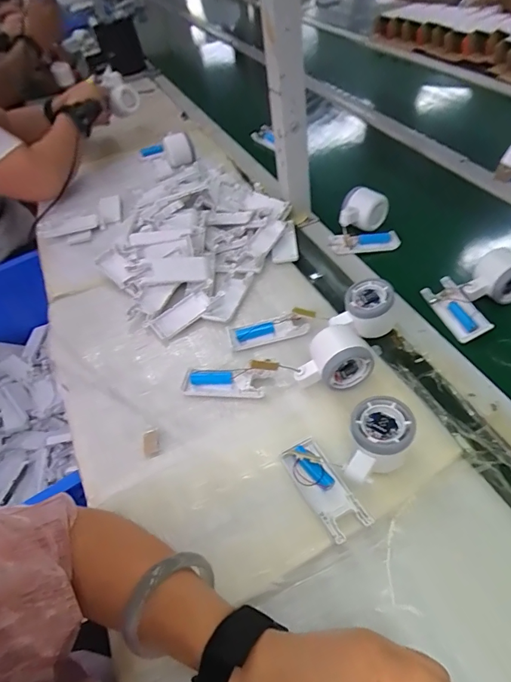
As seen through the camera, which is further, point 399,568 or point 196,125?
point 196,125

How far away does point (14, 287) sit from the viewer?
865 mm

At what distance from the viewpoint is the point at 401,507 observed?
0.364 metres

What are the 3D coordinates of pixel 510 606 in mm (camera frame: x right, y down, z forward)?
(201, 209, 301)

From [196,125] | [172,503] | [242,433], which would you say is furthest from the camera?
[196,125]

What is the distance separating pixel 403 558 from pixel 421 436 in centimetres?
12.1

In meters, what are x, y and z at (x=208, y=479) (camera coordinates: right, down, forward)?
(-0.047, 0.139, 0.407)

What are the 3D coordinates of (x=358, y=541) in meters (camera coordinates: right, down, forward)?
(0.092, 0.179, 0.353)

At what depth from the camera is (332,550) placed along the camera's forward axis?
351mm

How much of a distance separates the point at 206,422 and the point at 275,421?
78 mm

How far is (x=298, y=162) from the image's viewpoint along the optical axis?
686 mm

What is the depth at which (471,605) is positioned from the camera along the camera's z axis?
0.307 m

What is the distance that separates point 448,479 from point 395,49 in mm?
1491

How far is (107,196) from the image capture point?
2.807ft

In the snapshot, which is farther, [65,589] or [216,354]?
[216,354]

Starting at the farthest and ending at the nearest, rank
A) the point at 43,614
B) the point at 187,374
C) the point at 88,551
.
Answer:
the point at 187,374
the point at 88,551
the point at 43,614

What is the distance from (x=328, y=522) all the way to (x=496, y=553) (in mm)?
143

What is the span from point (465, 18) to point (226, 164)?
3.979ft

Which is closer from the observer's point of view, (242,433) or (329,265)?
(242,433)

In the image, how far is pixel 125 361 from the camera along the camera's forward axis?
1.790ft

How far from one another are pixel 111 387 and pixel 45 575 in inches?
11.01

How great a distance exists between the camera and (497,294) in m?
0.528

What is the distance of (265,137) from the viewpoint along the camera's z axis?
0.991 metres
